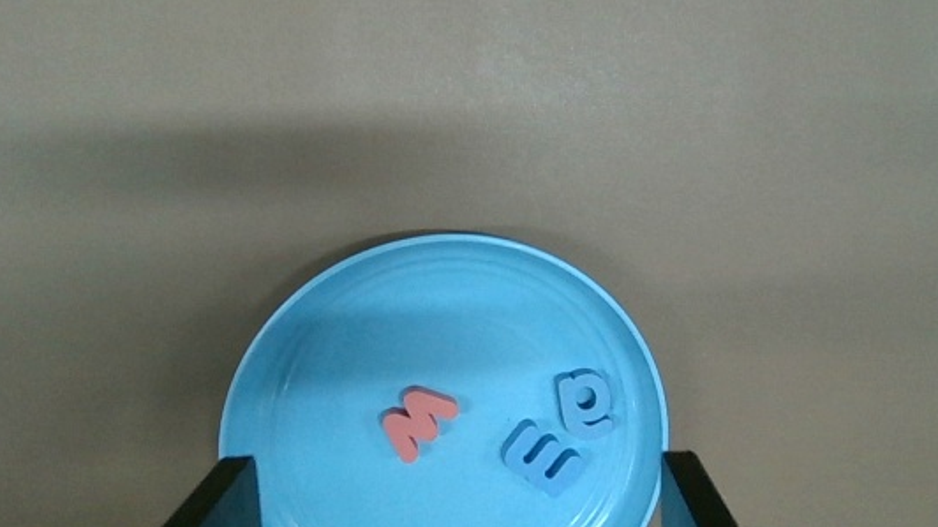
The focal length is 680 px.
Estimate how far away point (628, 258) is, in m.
0.322
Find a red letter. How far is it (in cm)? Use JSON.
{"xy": [420, 423], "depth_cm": 30.8}
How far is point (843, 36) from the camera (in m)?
0.321
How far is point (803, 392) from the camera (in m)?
0.342
